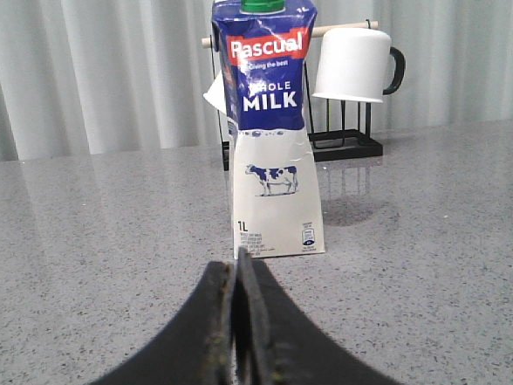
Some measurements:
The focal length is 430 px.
Report fingertip-to-milk carton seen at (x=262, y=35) range. Tell me briefly. Answer: Something like 22.4 centimetres.
